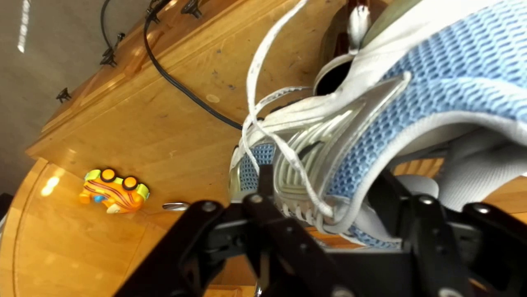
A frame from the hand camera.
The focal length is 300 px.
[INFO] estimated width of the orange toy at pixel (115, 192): 7.6cm
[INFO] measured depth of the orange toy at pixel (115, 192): 59.5cm
